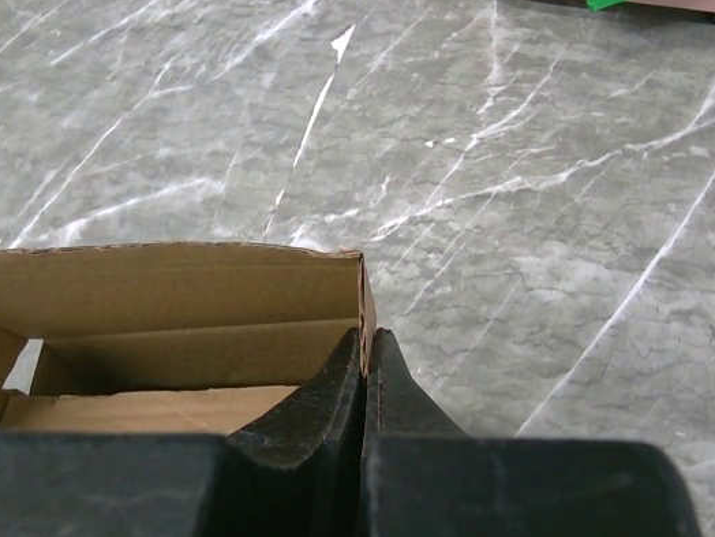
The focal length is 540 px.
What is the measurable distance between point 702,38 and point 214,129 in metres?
0.271

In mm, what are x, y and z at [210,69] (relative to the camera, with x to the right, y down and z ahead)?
(-90, -122, 335)

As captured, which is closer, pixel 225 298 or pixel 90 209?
pixel 225 298

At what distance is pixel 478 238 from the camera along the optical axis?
0.260 meters

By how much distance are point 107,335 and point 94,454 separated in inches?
5.56

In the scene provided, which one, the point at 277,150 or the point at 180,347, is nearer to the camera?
the point at 180,347

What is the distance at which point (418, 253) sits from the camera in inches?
10.38

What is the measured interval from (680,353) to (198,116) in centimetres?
28.3

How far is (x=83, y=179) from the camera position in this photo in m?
0.324

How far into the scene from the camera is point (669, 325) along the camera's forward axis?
0.227m

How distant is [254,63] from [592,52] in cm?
19.5

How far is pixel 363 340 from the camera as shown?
12.1 centimetres

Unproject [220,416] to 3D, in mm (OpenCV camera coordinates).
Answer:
(-38, 41, 150)

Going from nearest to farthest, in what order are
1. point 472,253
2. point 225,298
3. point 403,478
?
1. point 403,478
2. point 225,298
3. point 472,253

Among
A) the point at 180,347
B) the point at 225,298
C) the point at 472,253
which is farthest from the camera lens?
the point at 472,253

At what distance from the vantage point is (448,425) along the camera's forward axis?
8.3 centimetres

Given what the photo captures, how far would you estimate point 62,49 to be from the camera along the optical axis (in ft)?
1.209

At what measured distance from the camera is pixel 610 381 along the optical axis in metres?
0.224

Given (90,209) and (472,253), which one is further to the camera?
(90,209)

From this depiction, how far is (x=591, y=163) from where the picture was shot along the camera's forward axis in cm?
26.1

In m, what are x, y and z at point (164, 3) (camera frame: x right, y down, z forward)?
(-0.128, -0.176, 0.365)

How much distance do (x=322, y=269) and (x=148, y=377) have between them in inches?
3.31

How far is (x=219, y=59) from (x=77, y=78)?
0.320 ft
